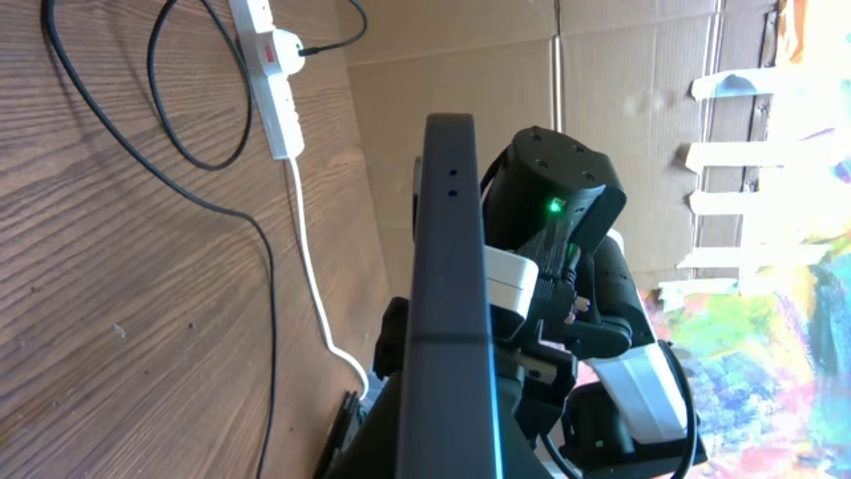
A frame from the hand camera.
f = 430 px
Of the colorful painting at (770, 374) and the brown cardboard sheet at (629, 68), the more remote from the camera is the colorful painting.
